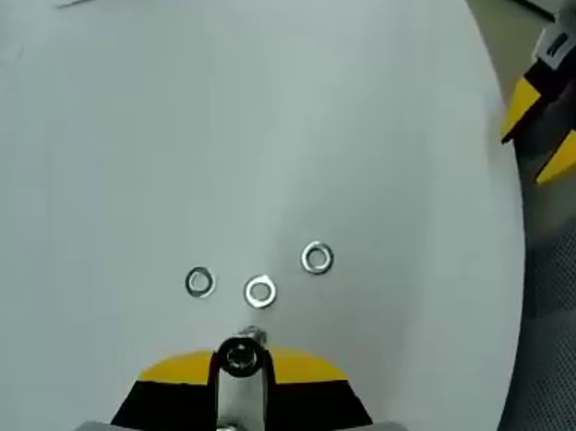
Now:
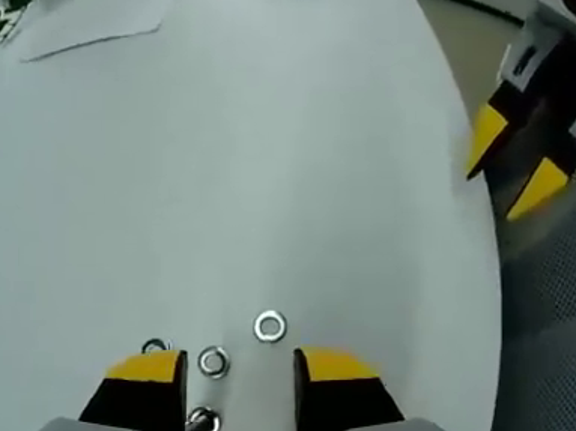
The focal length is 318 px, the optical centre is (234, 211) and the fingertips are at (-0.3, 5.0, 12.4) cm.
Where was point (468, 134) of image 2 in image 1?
[501, 105]
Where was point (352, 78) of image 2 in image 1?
[395, 41]
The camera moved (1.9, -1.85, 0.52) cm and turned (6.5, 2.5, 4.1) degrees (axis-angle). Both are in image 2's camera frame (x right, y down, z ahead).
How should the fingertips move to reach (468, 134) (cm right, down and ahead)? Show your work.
Match in image 1: (501, 105)
Lens distortion: too large to triangulate
Depth ≈ 21.0 cm
Right of the camera ≈ 19.9 cm
Down from the camera ≈ -6.5 cm
Offset = (right, down, depth) - fingertips = (19.9, -6.5, 21.0) - (-0.3, 5.0, 12.4) = (20.2, -11.5, 8.6) cm
Would closing now pinch that exact spot? no
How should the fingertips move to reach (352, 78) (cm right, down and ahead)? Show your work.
Match in image 1: (395, 41)
Lens distortion: too large to triangulate
Depth ≈ 24.9 cm
Right of the camera ≈ 10.4 cm
Down from the camera ≈ -11.7 cm
Offset = (right, down, depth) - fingertips = (10.4, -11.7, 24.9) - (-0.3, 5.0, 12.4) = (10.7, -16.7, 12.5) cm
Would closing now pinch that exact spot? no
